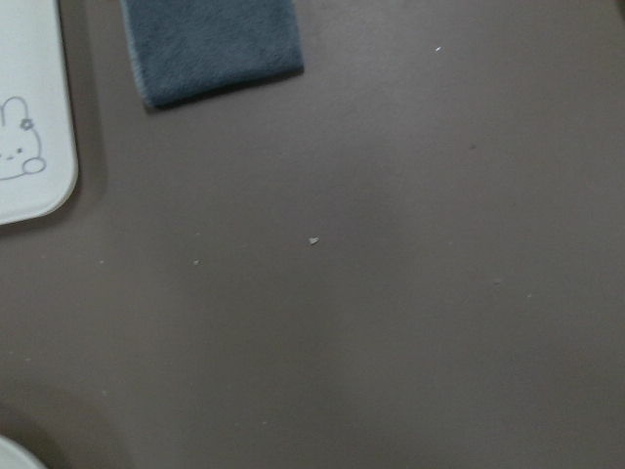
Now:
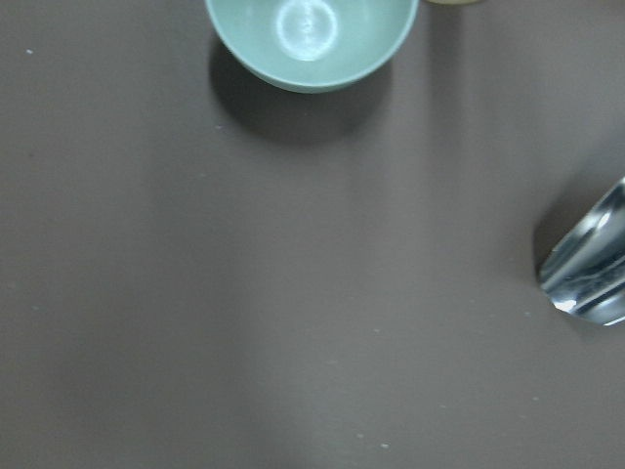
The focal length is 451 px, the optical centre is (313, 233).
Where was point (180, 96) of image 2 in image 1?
[605, 47]
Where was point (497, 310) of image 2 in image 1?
out of view
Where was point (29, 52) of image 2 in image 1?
[439, 49]
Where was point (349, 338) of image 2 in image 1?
out of view
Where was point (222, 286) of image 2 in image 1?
out of view
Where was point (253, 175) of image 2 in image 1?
out of view
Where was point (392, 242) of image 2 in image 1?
out of view
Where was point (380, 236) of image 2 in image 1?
out of view
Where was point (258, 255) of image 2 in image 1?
out of view
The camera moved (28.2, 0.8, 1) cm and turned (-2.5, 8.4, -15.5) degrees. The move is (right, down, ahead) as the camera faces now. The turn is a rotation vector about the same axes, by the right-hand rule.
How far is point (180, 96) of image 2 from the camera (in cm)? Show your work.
Match in image 1: (605, 47)
Lens distortion: small
With the camera's turn undone = (605, 47) rotated by (2.5, -8.4, 15.5) degrees = (560, 112)
Disparity in x = 560 - 180 = 380 px
Pixels from centre = 560 - 313 = 247 px
Depth = (focal length * move right - pixels from centre * move ahead) / disparity = (451 * 28.2 - 247 * 1) / 380 = (12718.2 - 247) / 380 = 12471.2 / 380 = 32.8 cm
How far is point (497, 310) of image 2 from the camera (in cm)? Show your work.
Match in image 1: out of view, so can't triangulate
Depth by eye ~ 33.8 cm
